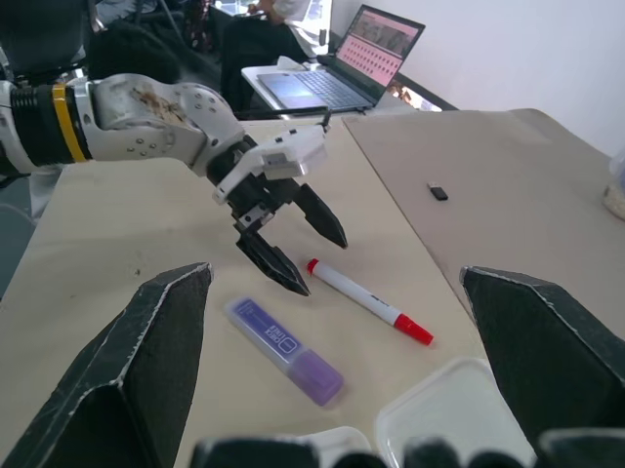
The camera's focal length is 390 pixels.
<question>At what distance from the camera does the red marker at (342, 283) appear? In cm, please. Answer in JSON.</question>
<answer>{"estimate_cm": 35.1}</answer>
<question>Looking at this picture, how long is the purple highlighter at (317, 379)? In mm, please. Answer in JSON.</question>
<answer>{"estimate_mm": 109}</answer>
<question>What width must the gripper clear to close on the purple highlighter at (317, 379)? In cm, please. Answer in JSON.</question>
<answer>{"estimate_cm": 2.4}</answer>
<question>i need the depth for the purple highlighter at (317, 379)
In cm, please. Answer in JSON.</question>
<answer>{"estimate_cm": 27.4}</answer>
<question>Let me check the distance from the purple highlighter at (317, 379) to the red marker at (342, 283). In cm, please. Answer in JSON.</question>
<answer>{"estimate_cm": 10.0}</answer>
